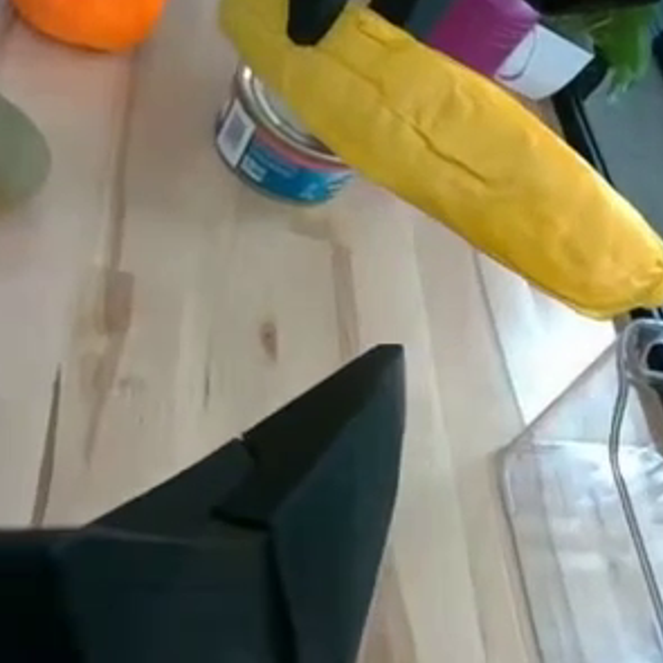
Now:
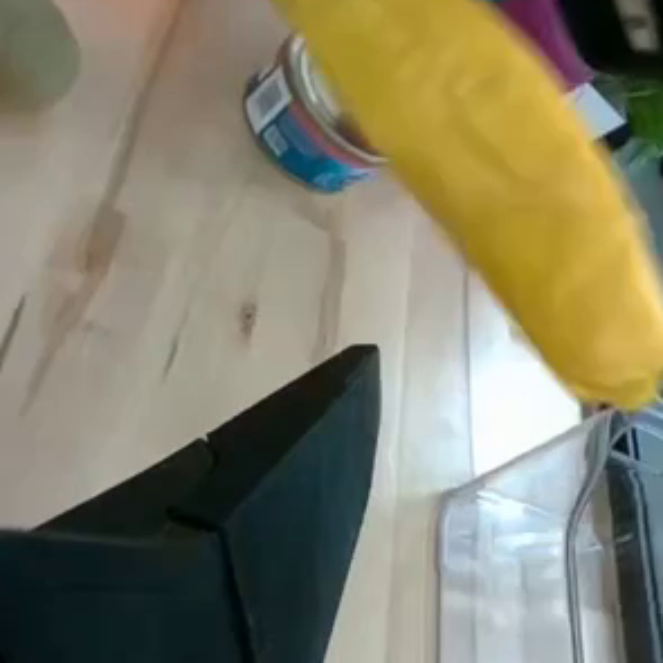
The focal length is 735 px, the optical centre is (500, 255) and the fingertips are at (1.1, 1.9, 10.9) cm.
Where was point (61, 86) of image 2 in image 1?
[39, 176]
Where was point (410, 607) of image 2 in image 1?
[490, 565]
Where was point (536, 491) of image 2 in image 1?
[589, 427]
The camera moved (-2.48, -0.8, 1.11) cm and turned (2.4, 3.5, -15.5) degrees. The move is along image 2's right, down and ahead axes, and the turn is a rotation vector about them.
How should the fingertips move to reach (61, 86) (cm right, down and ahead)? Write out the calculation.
In image 1: (39, 176)
Lens distortion: small
With the camera's turn undone = (39, 176) rotated by (-2.4, -3.5, 15.5) degrees = (14, 74)
Shift in x = 14 − 61 = -47 px
Pixels from centre = 14 − 500 = -486 px
Depth = (focal length × move right − pixels from centre × move ahead) ÷ shift = (735 × (-2.48) − (-486) × 1.11) ÷ (-47) = (-1822.8 − (-539.46)) ÷ (-47) = -1283.34 ÷ (-47) = 27.3 cm
Right of the camera ≈ -16.5 cm
Down from the camera ≈ -6.3 cm
From the fingertips = (right, down, depth) − fingertips = (-16.5, -6.3, 27.3) − (1.1, 1.9, 10.9) = (-17.6, -8.2, 16.4) cm
Between the fingers? no
